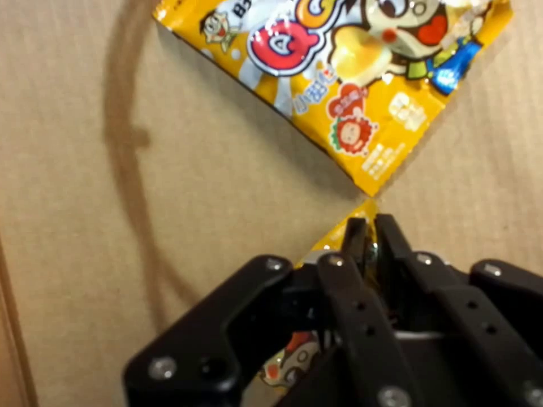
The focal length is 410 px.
The z-distance from the camera to the spot at pixel [511, 195] is 170 millimetres.
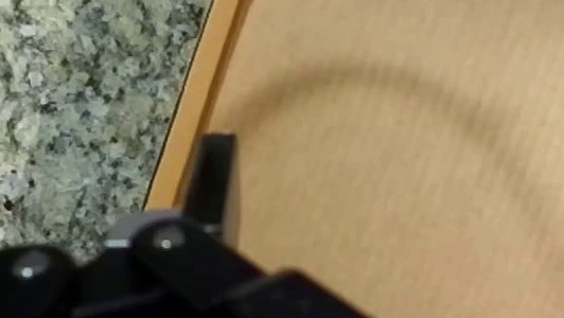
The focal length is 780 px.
The z-distance from the camera to the spot at pixel [81, 4] is 369 millimetres.
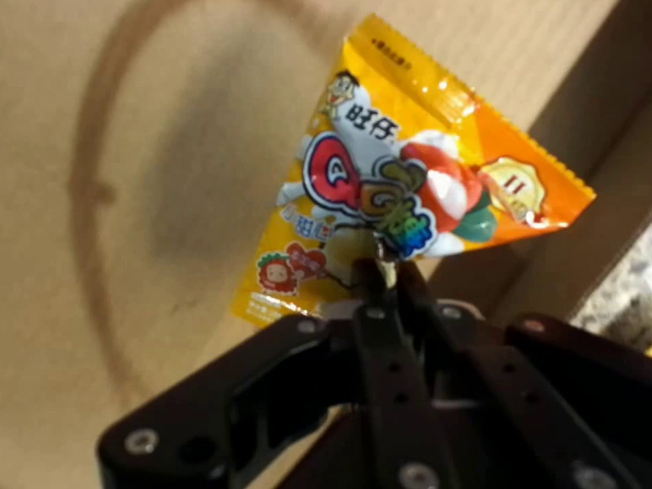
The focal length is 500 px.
The z-distance from the camera to the spot at pixel [101, 191] is 207 millimetres.
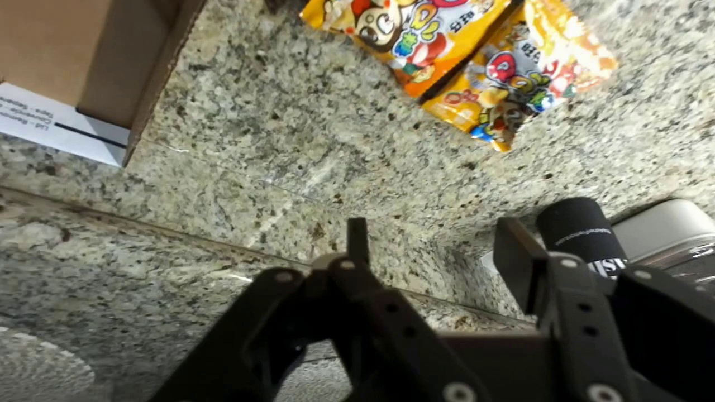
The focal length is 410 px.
The z-distance from the camera to the spot at pixel [371, 249] is 444 millimetres.
